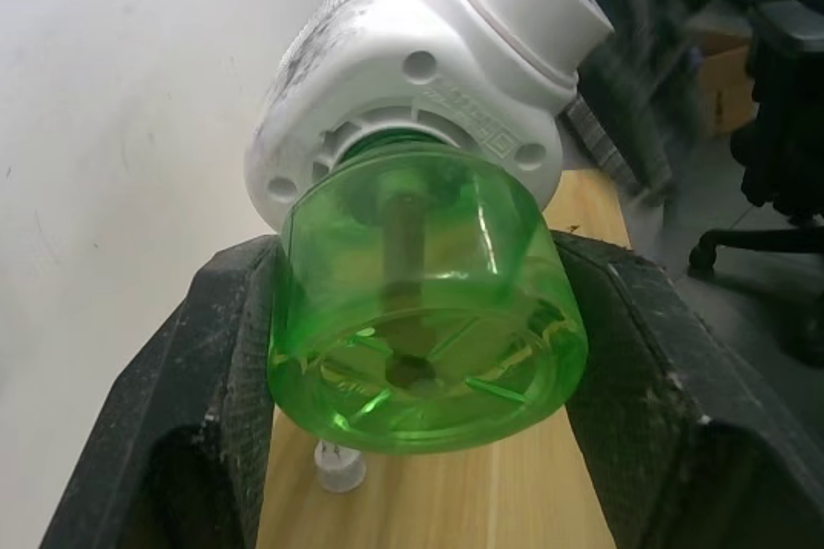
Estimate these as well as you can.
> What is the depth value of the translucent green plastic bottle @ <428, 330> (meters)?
Close to 0.077 meters.
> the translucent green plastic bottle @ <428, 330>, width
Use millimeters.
Around 40 millimeters, I'd say.
